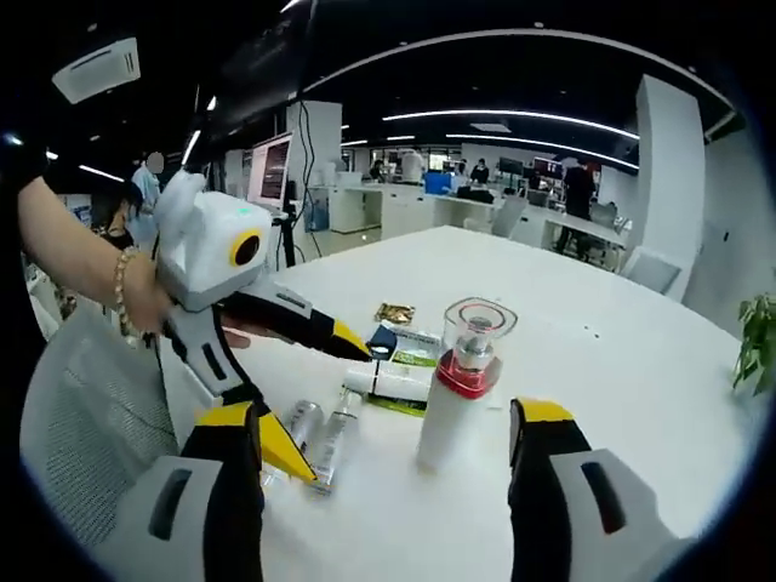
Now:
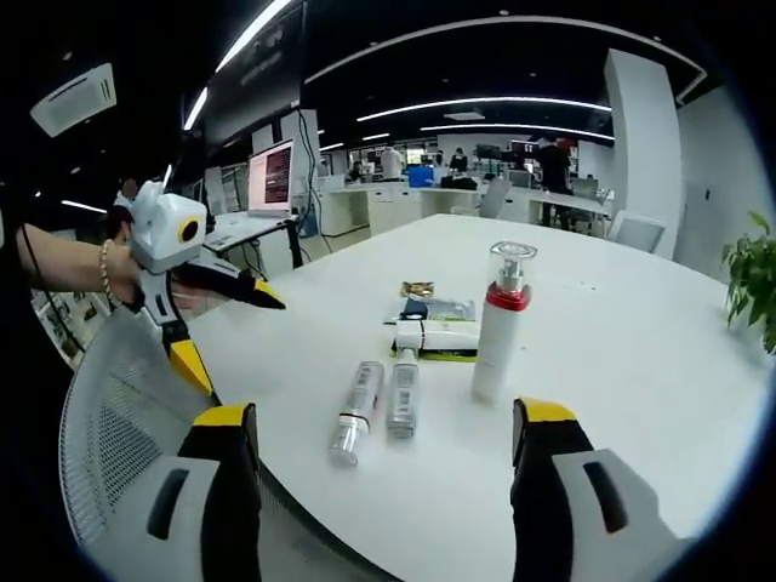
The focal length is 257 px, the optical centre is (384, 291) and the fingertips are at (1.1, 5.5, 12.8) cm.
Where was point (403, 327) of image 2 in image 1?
[355, 367]
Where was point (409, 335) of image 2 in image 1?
[360, 376]
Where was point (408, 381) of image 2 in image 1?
[337, 435]
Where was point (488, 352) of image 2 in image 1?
[432, 427]
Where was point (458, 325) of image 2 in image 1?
[421, 372]
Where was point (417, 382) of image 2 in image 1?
[353, 435]
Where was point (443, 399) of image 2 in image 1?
[380, 459]
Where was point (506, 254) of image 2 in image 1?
[471, 324]
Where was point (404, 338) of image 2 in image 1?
[354, 379]
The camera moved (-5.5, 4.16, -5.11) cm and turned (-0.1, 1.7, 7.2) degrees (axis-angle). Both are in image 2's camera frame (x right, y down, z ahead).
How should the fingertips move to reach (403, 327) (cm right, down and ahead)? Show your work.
Match in image 1: (355, 367)
Lens distortion: small
With the camera's turn undone = (355, 367) rotated by (0.1, -1.7, -7.2) degrees = (357, 370)
Parallax in x = 357 - 403 = -46 px
Pixels from centre = 357 - 384 = -27 px
Depth = (focal length · move right - pixels from centre · move ahead) / parallax = (257 · (-5.5) - (-27) · (-5.11)) / (-46) = (-1413.5 - 137.97) / (-46) = -1551.47 / (-46) = 33.7 cm
Right of the camera = (x - centre x) · depth / focal length = (403 - 384) · 33.7 / 257 = 2.5 cm
Down from the camera = (y - centre y) · depth / focal length = (327 - 291) · 33.7 / 257 = 4.7 cm
Offset = (right, down, depth) - fingertips = (2.5, 4.7, 33.7) - (1.1, 5.5, 12.8) = (1.4, -0.8, 20.9) cm
Between the fingers? no
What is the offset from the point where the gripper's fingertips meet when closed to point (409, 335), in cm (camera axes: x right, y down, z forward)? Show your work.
Match in image 1: (360, 376)
Lens distortion: small
With the camera's turn undone = (360, 376) rotated by (0.1, -1.7, -7.2) degrees = (363, 379)
Parallax in x = 363 - 409 = -46 px
Pixels from centre = 363 - 384 = -21 px
Depth = (focal length · move right - pixels from centre · move ahead) / parallax = (257 · (-5.5) - (-21) · (-5.11)) / (-46) = (-1413.5 - 107.31) / (-46) = -1520.81 / (-46) = 33.1 cm
Right of the camera = (x - centre x) · depth / focal length = (409 - 384) · 33.1 / 257 = 3.2 cm
Down from the camera = (y - centre y) · depth / focal length = (335 - 291) · 33.1 / 257 = 5.7 cm
Offset = (right, down, depth) - fingertips = (3.2, 5.7, 33.1) - (1.1, 5.5, 12.8) = (2.1, 0.2, 20.3) cm
Between the fingers? no
